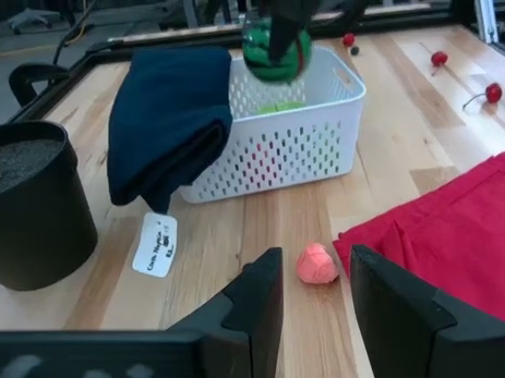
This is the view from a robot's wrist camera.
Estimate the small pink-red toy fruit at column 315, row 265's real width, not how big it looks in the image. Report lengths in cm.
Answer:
3.1 centimetres
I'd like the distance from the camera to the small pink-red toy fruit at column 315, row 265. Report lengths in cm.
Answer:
25.5 centimetres
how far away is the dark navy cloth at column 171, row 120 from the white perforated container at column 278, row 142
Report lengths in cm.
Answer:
8.9 centimetres
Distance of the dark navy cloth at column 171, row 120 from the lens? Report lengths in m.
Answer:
0.280 metres
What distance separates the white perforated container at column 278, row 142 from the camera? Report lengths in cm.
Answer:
30.5 centimetres
